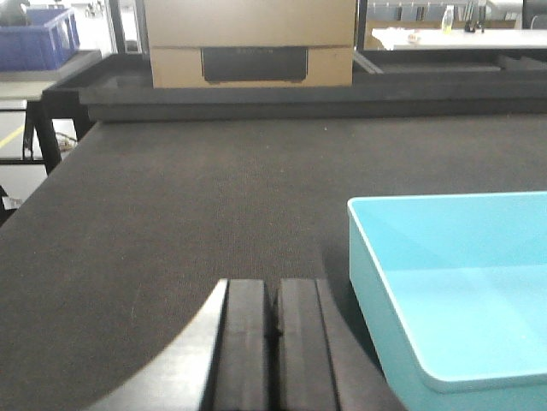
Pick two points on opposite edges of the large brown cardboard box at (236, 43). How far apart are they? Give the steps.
True span ~ 45.3 cm
Opposite edges: (149, 43), (352, 43)
Apparent span = 352 - 149 = 203 px
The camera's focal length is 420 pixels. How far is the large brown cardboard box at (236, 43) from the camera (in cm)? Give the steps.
Distance = focal length * true span / apparent span = 420 * 45.3 / 203 = 93.7 cm
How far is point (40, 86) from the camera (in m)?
1.357
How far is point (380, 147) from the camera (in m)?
0.857
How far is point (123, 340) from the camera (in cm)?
42.7
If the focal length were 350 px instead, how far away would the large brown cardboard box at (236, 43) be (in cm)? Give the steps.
Distance = focal length * true span / apparent span = 350 * 45.3 / 203 = 78.1 cm
